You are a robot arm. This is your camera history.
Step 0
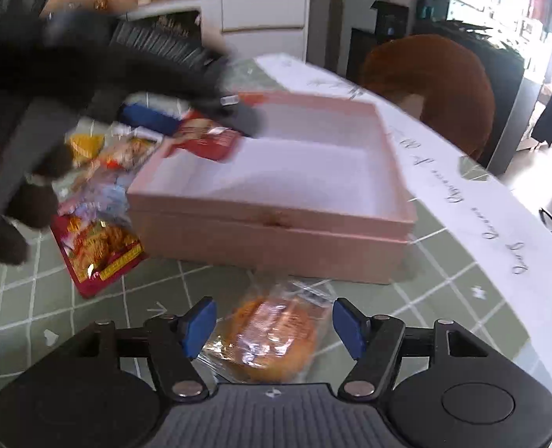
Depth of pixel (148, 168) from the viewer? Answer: 0.207 m
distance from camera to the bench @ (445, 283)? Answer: 0.213 m
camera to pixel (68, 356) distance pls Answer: 0.055 m
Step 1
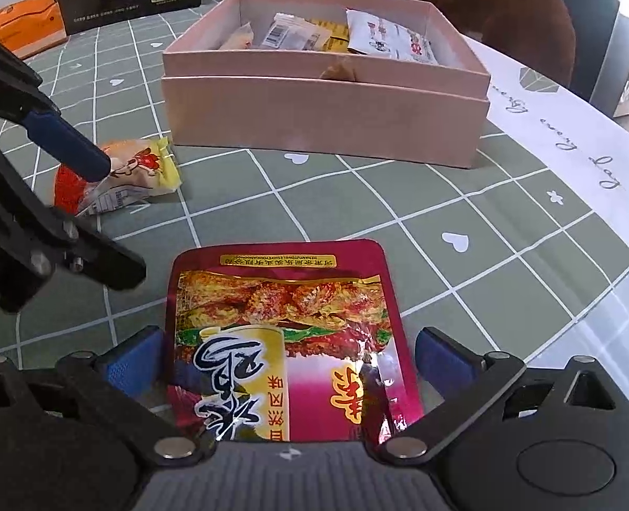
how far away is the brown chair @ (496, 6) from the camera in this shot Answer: 0.739 m
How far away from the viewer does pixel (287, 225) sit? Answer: 0.197 m
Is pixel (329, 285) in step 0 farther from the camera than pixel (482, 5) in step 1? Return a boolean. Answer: False
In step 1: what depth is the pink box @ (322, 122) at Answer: 0.223 m
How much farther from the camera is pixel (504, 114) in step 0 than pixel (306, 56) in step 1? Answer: 1.080 m
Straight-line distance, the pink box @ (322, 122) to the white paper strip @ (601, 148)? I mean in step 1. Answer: 0.253 m
